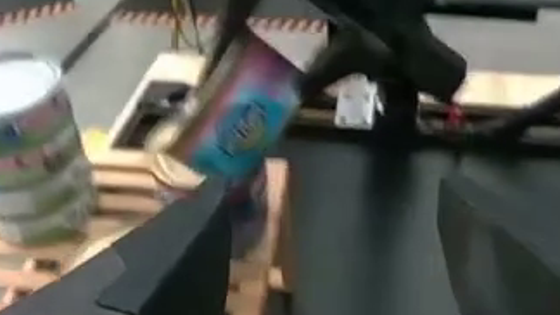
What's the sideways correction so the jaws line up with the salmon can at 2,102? left 0.205 m
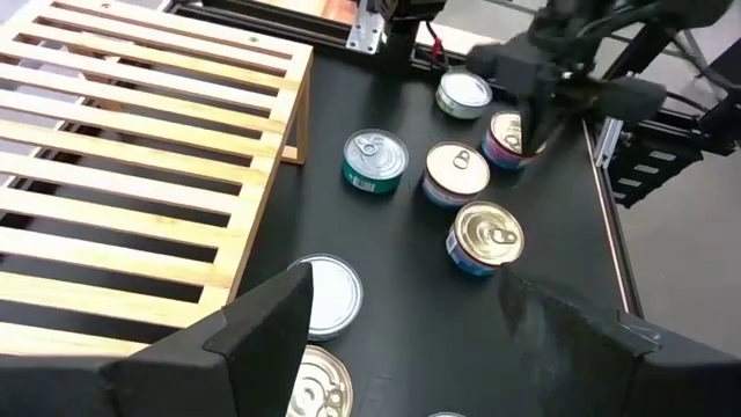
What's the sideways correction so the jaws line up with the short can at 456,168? right 0.098 m
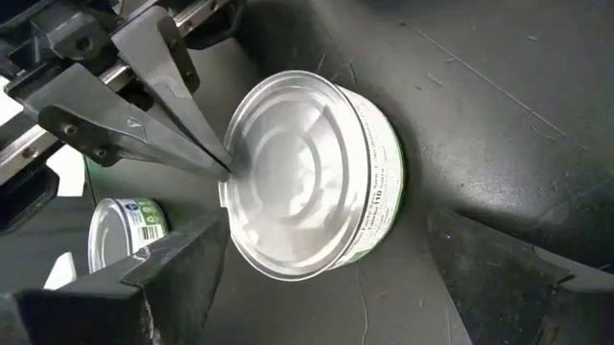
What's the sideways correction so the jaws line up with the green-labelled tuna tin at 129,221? left 0.145 m
